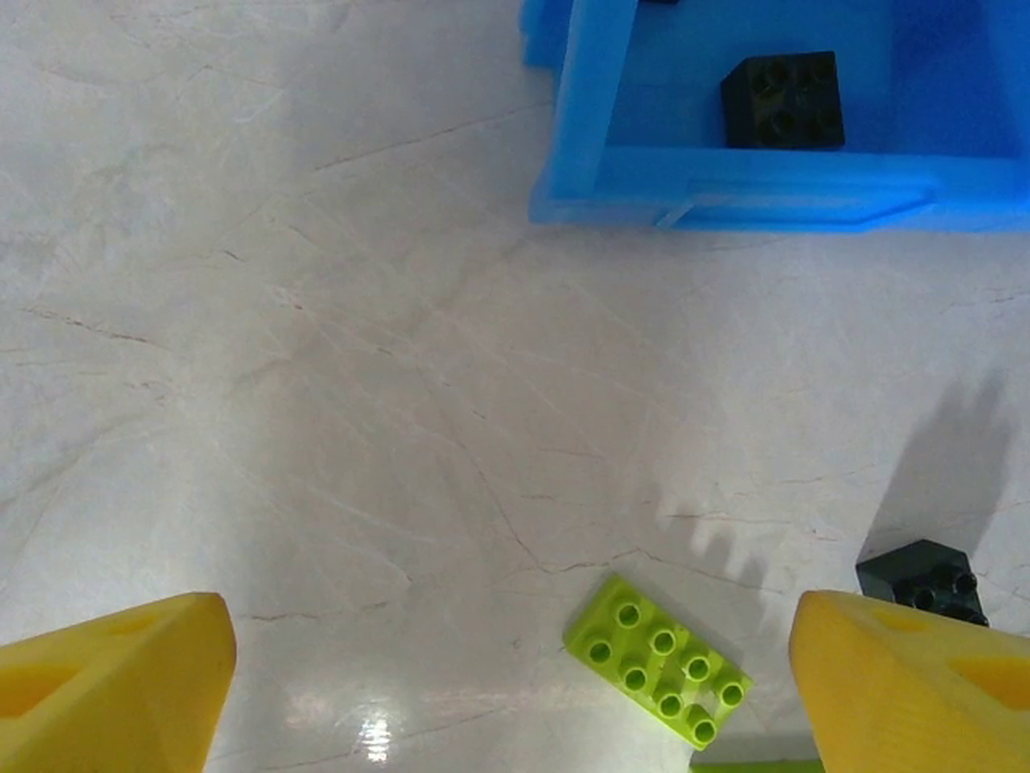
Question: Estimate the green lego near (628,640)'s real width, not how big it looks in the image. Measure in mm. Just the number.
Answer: 30

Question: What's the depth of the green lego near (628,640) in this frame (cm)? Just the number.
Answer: 22.0

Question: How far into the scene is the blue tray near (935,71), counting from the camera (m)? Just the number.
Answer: 0.212

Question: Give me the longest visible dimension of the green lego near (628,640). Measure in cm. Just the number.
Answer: 6.5

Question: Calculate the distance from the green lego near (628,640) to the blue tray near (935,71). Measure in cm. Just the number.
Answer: 22.1

